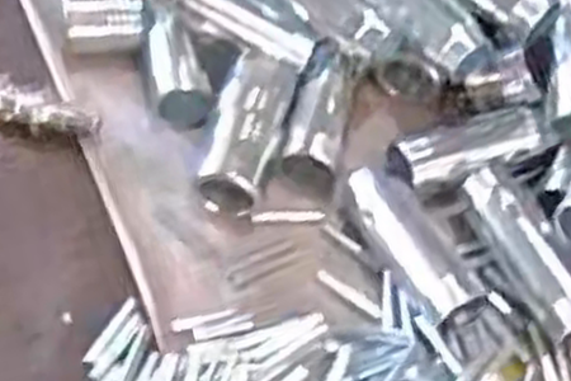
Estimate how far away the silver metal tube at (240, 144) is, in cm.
39.0
